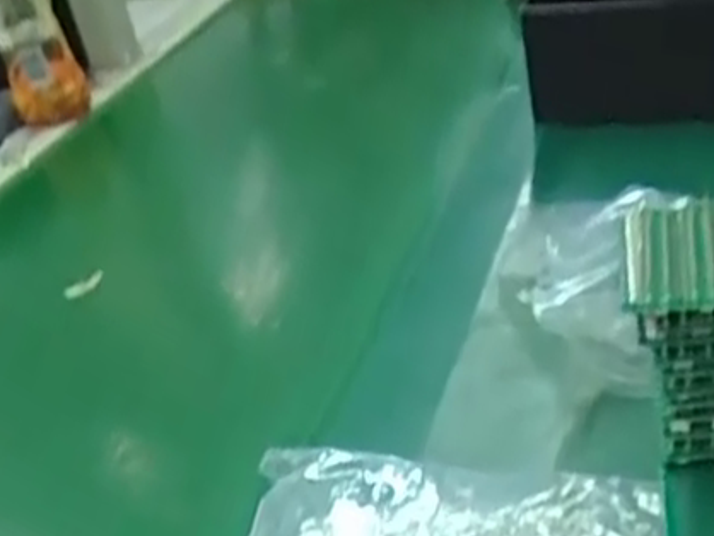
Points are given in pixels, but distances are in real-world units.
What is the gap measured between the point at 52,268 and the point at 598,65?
0.614 meters

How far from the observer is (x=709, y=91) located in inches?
33.17

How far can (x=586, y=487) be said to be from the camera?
48.0cm

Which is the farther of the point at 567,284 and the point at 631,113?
the point at 631,113

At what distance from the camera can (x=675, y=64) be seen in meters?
0.821

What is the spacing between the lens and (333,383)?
1.296 meters

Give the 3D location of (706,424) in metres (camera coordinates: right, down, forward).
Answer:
(0.149, 0.067, 0.487)

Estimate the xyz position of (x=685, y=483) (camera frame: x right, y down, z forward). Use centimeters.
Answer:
(13.9, 9.2, 48.5)

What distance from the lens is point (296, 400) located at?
1311 millimetres

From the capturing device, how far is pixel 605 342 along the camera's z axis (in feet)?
1.897

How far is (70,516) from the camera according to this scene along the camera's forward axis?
3.950 ft

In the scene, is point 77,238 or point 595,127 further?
point 77,238

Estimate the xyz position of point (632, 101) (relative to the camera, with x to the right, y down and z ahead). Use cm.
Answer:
(20.7, -12.5, 86.8)

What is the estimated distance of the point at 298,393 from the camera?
4.297ft

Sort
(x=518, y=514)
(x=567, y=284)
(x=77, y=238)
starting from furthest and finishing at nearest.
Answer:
(x=77, y=238)
(x=567, y=284)
(x=518, y=514)

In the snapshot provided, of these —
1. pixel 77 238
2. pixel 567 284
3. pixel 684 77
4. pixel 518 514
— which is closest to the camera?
pixel 518 514

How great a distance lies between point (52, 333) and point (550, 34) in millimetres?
633

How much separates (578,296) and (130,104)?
706mm

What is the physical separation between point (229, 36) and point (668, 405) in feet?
3.986

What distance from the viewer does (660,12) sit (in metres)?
0.791

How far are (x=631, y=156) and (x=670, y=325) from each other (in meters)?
0.475
